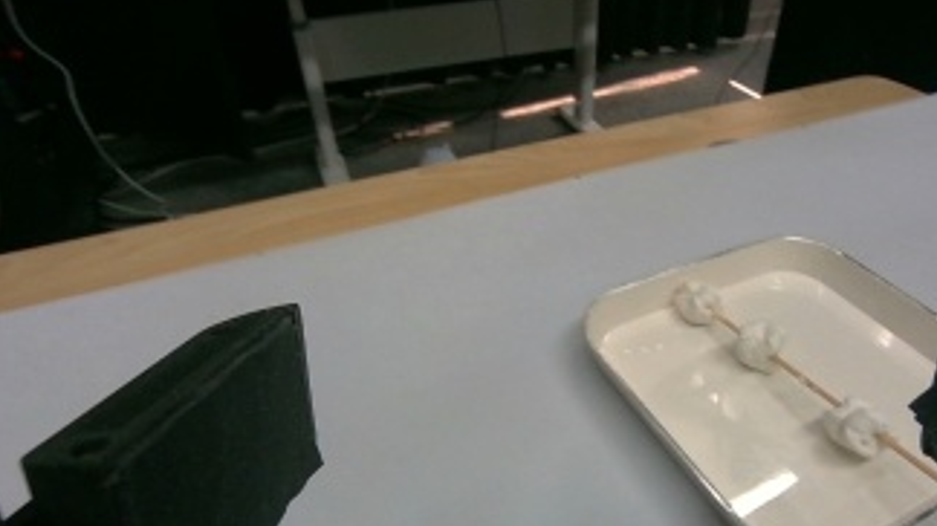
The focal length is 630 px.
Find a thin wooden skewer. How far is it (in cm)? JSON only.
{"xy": [727, 322], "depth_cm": 30.3}
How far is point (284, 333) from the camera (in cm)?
8.3
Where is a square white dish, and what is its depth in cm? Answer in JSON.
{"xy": [816, 501], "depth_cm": 23.1}
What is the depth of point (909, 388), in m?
0.273
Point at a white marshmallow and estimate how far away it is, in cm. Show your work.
Pixel: (854, 429)
Edges: (835, 408), (878, 451)
Size in pixels = √((878 − 835)² + (451 − 408)²) = 61 px
Actual size ≈ 2.3 cm
Distance from the camera = focal length × actual size ÷ size in pixels = 630 × 2.3 ÷ 61 = 23.8 cm
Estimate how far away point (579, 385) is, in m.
0.276
